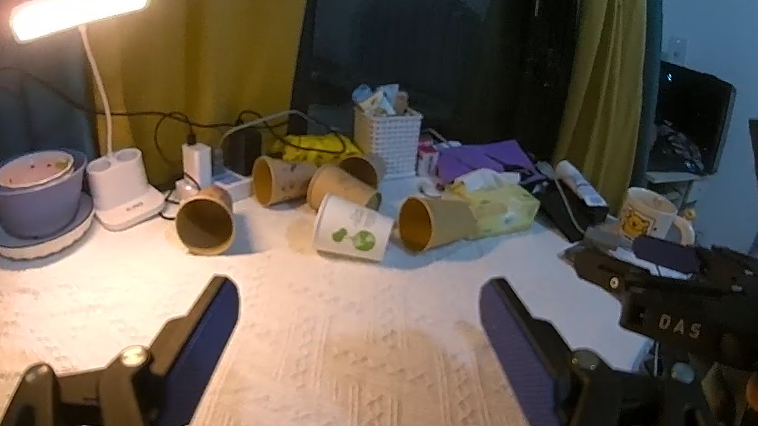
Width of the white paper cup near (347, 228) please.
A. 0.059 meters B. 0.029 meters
A.
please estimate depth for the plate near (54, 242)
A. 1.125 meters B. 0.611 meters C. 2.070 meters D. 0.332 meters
D.
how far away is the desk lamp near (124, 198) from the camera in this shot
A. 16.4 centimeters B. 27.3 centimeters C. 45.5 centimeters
C.
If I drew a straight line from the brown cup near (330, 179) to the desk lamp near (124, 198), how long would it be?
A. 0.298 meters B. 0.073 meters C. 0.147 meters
A.
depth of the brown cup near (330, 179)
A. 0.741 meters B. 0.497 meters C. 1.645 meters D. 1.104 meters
B.
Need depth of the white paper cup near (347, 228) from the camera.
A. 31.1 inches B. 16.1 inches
B.
